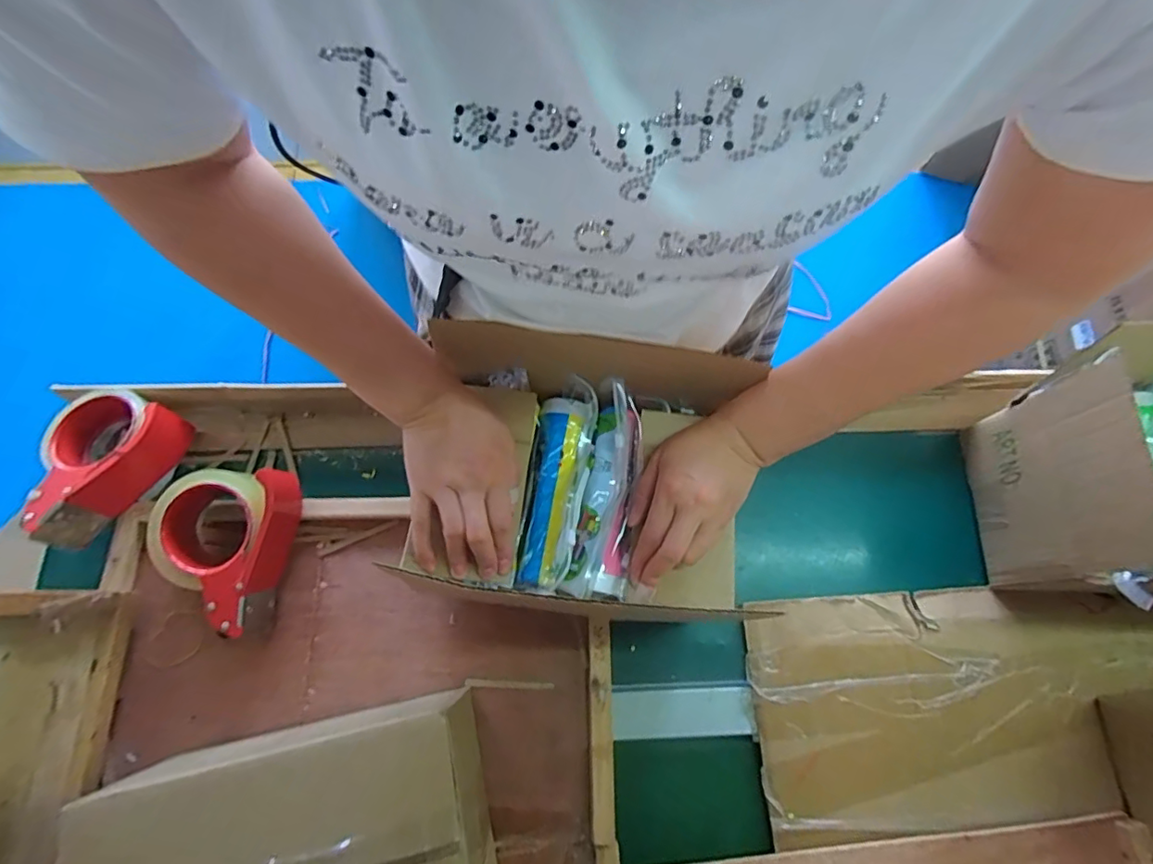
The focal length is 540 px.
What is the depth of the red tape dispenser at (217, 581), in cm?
49.7
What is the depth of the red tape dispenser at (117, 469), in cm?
51.5
